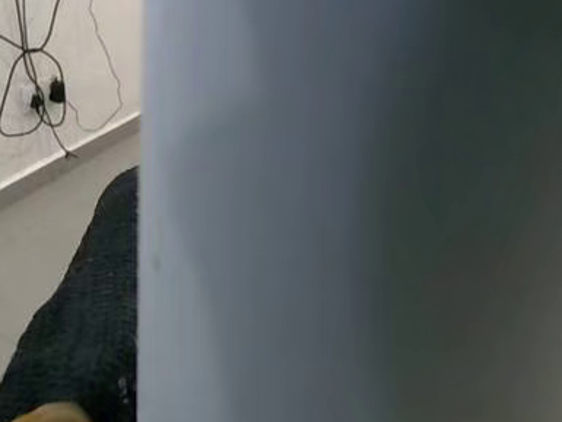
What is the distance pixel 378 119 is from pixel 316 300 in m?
0.020

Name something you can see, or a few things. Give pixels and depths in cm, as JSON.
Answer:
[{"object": "white leg", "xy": [400, 159], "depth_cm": 5.7}]

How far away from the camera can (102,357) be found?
6.8 cm

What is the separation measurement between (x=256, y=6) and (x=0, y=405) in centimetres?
5.0

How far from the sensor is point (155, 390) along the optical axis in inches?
2.53

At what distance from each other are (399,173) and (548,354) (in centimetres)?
2.4

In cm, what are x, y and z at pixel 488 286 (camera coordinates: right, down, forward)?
(2.0, 0.7, 6.1)

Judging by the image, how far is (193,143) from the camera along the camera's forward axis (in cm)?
5.7

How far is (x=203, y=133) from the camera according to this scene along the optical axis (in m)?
0.057

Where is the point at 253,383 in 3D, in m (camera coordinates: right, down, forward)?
(-0.003, 0.017, 0.061)

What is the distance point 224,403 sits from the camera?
2.45 inches

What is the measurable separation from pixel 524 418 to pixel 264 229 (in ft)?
0.104

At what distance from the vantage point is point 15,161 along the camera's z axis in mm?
1390

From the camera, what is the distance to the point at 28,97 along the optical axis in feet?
4.381

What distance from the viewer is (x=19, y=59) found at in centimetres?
125.7
